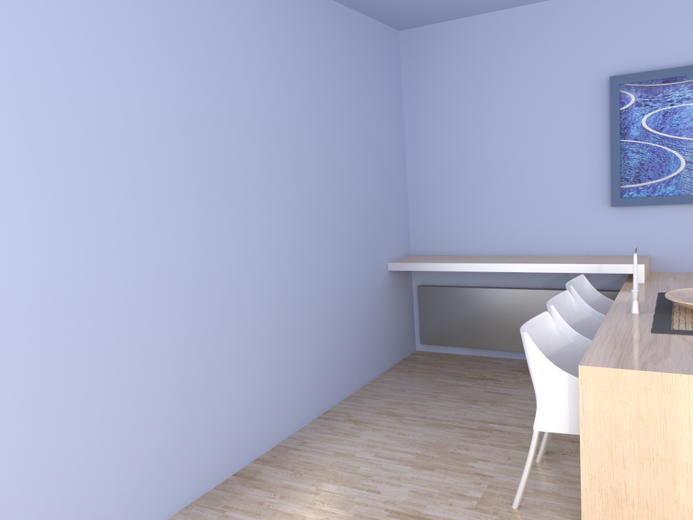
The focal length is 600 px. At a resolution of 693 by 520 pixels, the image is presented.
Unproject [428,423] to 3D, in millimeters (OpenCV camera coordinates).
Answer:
(500, 993, 3646)

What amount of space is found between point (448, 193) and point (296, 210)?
67.9 inches

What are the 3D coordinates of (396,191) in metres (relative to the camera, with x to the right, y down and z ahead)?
(0.41, -0.56, 4.90)

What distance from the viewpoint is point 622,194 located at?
13.8ft

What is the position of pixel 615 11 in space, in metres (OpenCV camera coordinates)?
(1.86, -1.72, 4.14)

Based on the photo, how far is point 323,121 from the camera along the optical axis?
392 centimetres

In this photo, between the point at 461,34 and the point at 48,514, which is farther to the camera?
the point at 461,34

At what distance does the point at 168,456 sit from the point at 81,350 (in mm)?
711

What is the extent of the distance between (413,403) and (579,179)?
2.04 m

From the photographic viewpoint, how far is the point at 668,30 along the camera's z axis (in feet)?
13.1

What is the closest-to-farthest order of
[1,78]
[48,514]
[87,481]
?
[1,78]
[48,514]
[87,481]

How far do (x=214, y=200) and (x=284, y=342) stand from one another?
0.99 m

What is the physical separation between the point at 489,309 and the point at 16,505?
11.7 feet

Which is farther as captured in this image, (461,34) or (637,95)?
(461,34)

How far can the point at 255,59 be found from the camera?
330cm

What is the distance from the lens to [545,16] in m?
4.37

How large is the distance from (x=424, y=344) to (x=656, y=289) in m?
1.98

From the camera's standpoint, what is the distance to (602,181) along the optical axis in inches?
170

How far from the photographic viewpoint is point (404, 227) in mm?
5029

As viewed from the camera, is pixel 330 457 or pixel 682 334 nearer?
pixel 682 334

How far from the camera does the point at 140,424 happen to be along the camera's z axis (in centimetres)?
261

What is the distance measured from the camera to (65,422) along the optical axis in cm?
230

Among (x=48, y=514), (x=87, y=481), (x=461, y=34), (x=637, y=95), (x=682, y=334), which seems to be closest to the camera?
(x=48, y=514)
